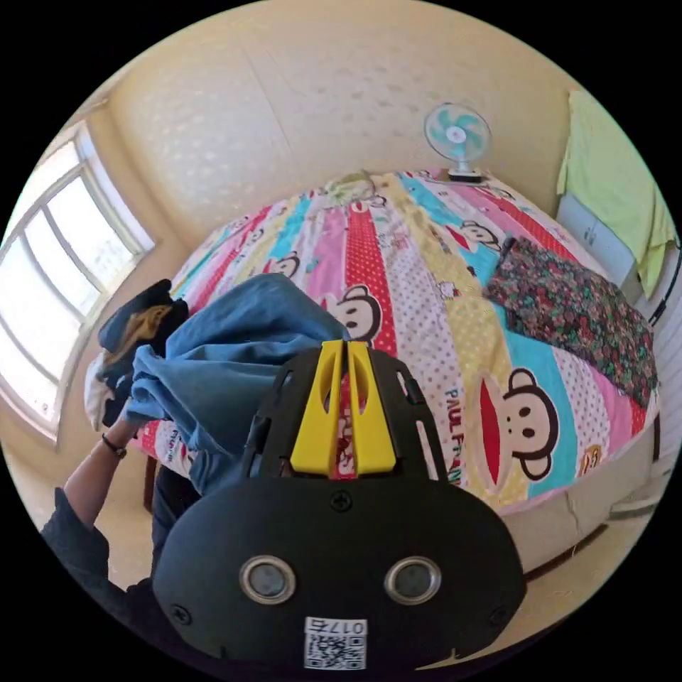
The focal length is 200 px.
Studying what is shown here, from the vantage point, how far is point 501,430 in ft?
0.722

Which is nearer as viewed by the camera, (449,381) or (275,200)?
(449,381)

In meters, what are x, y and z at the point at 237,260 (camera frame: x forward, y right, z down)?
(0.760, -0.448, -0.386)

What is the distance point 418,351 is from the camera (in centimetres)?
33.0

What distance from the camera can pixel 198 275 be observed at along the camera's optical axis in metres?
0.846

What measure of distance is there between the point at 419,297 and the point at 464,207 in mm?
537

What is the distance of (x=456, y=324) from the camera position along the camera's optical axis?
1.090ft

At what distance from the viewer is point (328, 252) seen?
0.577m

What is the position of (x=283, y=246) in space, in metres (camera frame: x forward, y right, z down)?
(0.699, -0.217, -0.397)

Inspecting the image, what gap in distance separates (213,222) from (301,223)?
1.088 m

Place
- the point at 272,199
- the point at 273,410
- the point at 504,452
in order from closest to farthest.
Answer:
1. the point at 273,410
2. the point at 504,452
3. the point at 272,199

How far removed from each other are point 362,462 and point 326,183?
1474 mm

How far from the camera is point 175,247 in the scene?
1.276 metres

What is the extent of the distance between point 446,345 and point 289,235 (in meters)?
0.750

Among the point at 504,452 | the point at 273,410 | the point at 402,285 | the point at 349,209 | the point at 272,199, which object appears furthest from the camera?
the point at 272,199

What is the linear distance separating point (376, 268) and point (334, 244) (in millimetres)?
222

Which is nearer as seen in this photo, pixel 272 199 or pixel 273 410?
pixel 273 410

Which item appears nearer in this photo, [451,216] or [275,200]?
[451,216]

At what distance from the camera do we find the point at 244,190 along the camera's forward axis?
1.060m

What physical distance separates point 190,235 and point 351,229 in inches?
65.32

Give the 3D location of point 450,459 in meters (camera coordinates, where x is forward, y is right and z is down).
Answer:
(0.219, 0.150, 0.151)

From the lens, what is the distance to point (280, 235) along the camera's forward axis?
2.536 feet

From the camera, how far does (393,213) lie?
0.620 meters
